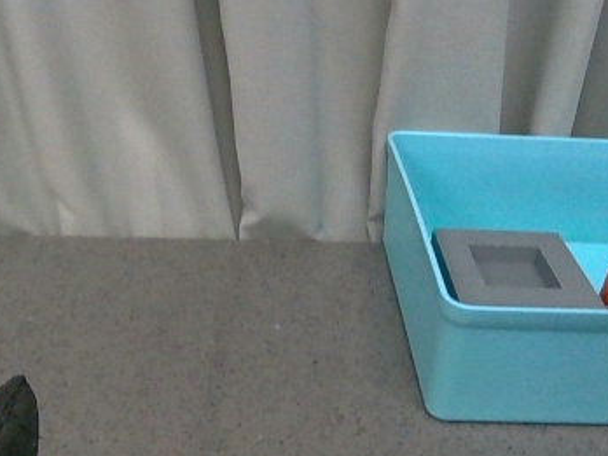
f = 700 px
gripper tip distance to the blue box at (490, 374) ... 350 millimetres
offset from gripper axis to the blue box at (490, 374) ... right: 133 millimetres, down: 203 millimetres
